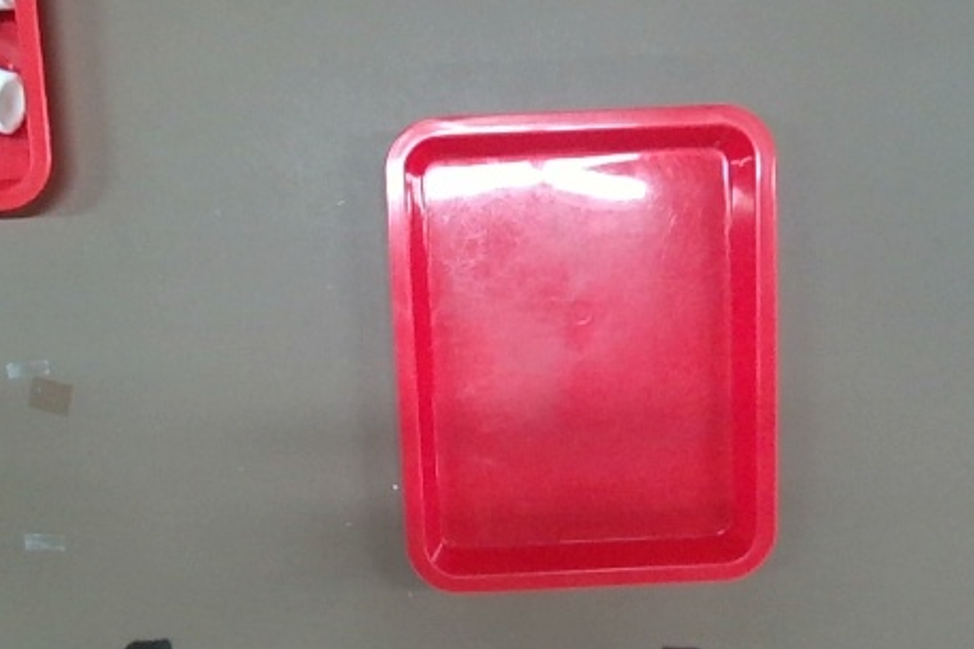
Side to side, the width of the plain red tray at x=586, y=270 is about 0.26 metres.
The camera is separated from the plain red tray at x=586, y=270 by 0.59 metres.
